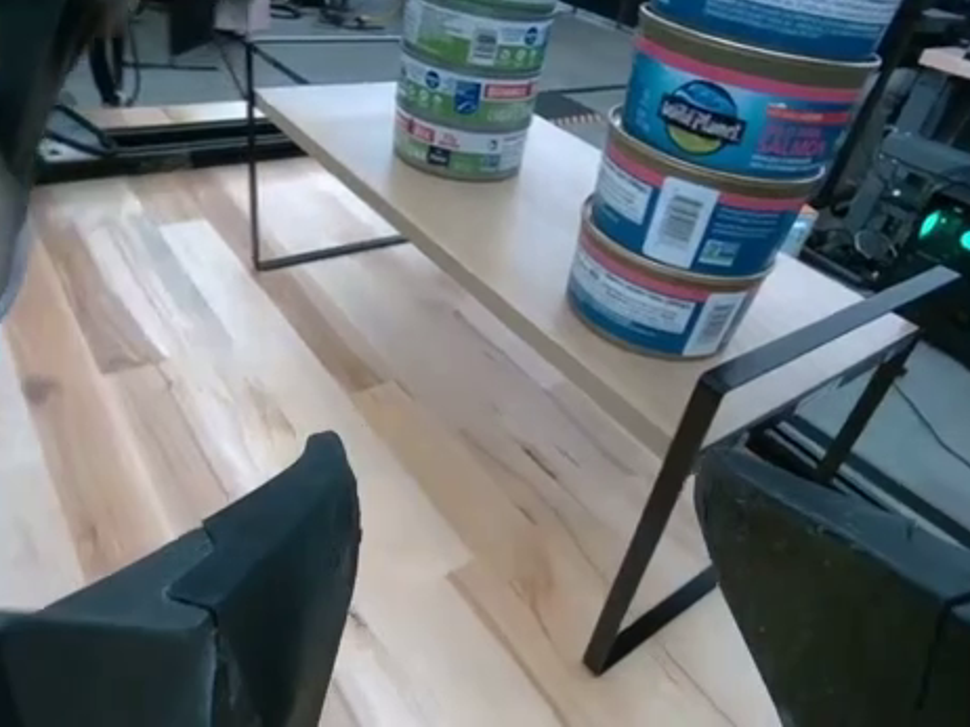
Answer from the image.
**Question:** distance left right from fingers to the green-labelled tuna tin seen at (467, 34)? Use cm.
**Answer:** left by 1.6 cm

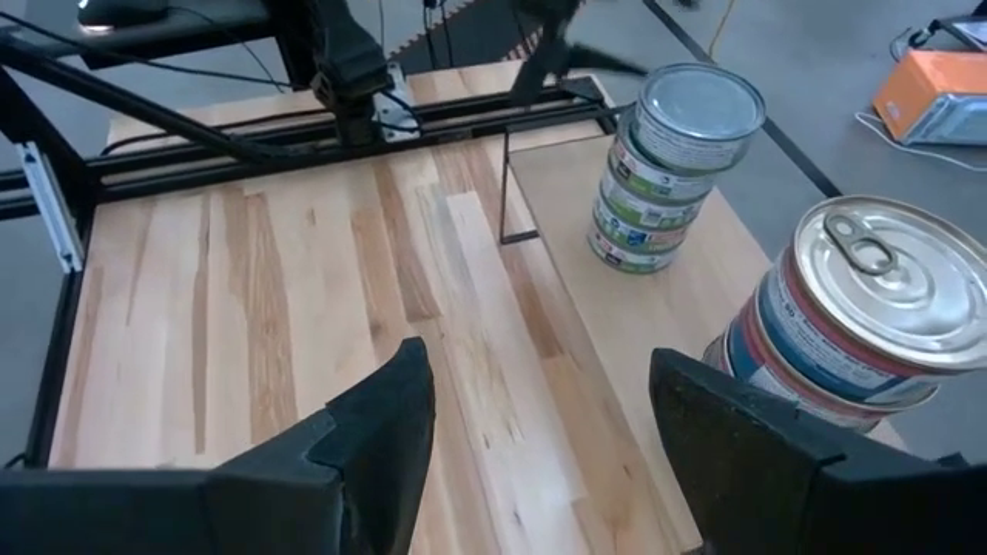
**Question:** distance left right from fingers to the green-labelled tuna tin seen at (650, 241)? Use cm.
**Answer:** right by 11.1 cm

